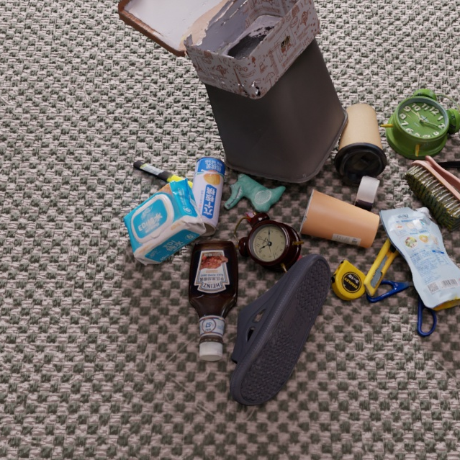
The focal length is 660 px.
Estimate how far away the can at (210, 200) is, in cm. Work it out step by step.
Opposite edges: (213, 157), (202, 235)
True span across the view: about 13.6 cm
Span in pixels = sqrt((213 - 202)^2 + (235 - 157)^2) = 79 px
Distance from the camera = focal length * true span / span in pixels = 660 * 13.6 / 79 = 113.6 cm
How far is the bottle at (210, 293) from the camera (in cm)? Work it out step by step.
Opposite edges: (213, 240), (213, 361)
True span across the view: about 19.3 cm
Span in pixels = 361 - 240 = 121 px
Distance from the camera = focal length * true span / span in pixels = 660 * 19.3 / 121 = 105.3 cm
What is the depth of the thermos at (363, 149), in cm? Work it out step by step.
Opposite edges: (356, 103), (374, 177)
True span across the view: about 13.8 cm
Span in pixels = sqrt((374 - 356)^2 + (177 - 103)^2) = 76 px
Distance from the camera = focal length * true span / span in pixels = 660 * 13.8 / 76 = 119.8 cm
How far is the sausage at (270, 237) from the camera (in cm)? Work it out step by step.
Opposite edges: (238, 242), (303, 242)
True span across the view: about 11.0 cm
Span in pixels = 303 - 238 = 65 px
Distance from the camera = focal length * true span / span in pixels = 660 * 11.0 / 65 = 111.7 cm
